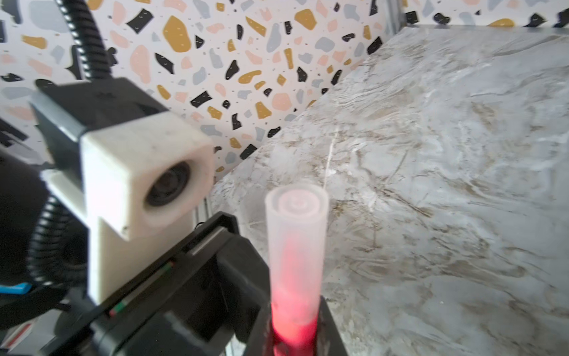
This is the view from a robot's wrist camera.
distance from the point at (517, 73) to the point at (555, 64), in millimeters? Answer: 42 millimeters
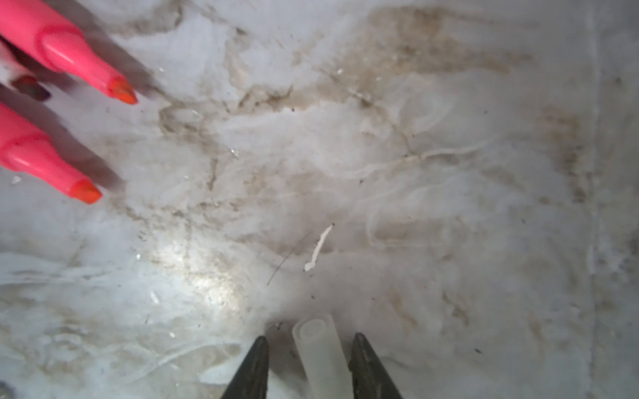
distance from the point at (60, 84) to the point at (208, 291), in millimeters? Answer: 84 millimeters
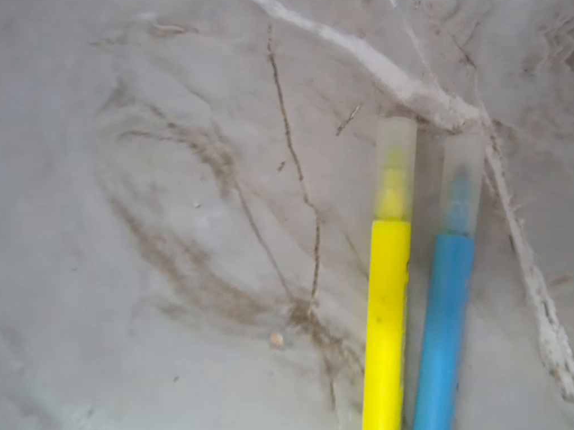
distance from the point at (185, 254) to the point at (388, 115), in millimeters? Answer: 95 millimeters
